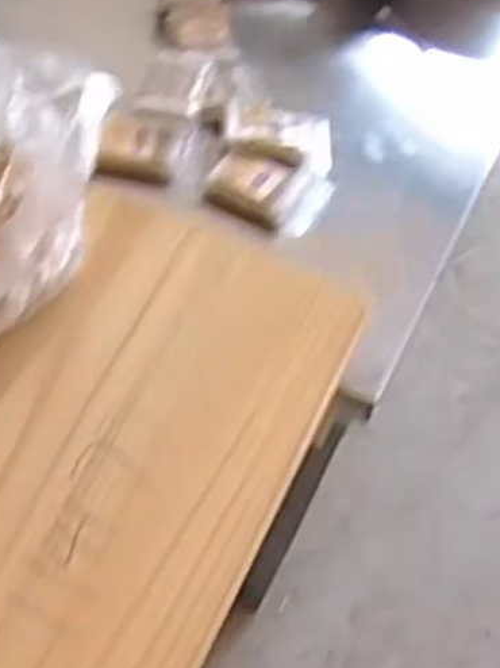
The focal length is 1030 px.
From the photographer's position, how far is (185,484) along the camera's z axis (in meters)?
0.617

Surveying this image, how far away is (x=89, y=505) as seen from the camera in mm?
606

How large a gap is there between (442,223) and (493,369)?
0.490 m

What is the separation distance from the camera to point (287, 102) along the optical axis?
107.3cm

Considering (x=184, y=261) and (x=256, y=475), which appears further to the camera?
(x=184, y=261)

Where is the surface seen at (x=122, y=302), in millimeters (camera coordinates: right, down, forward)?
(-86, -21, 692)

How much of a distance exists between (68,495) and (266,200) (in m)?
0.313

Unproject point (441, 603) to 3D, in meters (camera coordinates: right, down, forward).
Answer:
(0.202, 0.288, 1.101)

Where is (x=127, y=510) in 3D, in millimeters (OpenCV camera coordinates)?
(-73, 106, 607)

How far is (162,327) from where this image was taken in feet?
2.231

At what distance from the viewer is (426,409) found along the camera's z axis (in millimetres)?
1237

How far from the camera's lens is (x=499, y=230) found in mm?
1409

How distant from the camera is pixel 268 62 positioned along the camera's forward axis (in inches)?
41.09

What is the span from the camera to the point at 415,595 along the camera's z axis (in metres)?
1.102

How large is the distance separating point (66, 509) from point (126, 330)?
0.132 m

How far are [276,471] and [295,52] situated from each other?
21.24 inches

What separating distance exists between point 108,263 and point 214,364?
0.364 ft

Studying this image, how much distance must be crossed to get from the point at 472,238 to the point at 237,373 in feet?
2.637

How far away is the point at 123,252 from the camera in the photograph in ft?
2.367
